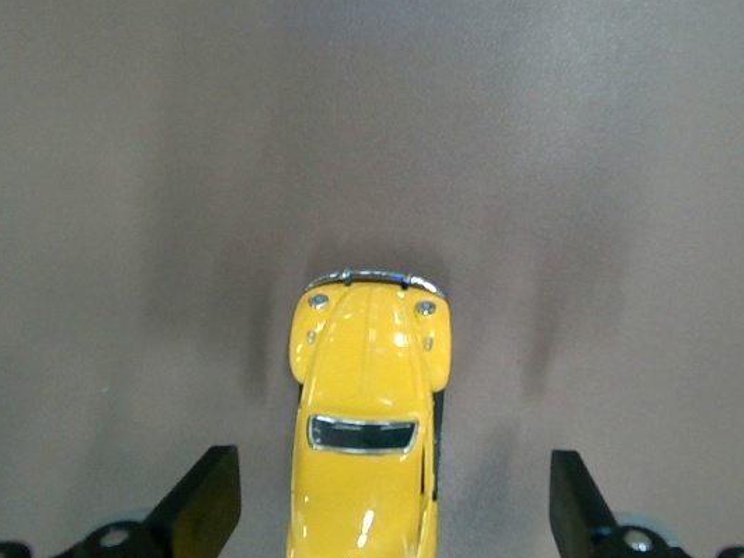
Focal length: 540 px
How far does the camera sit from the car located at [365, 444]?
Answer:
The z-distance from the camera to the car located at [365, 444] is 0.140 m.
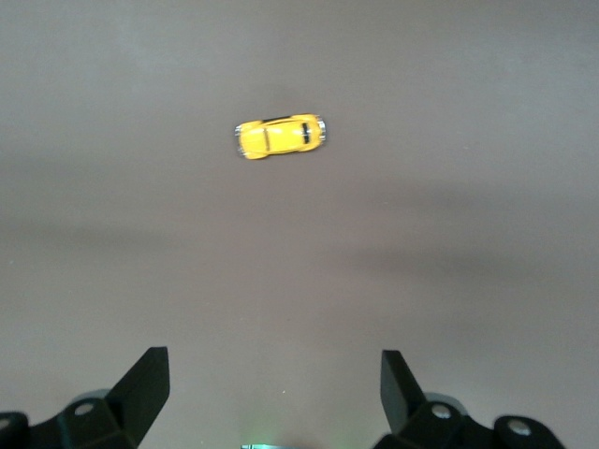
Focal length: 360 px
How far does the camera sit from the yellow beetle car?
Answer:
The z-distance from the camera to the yellow beetle car is 0.451 m.
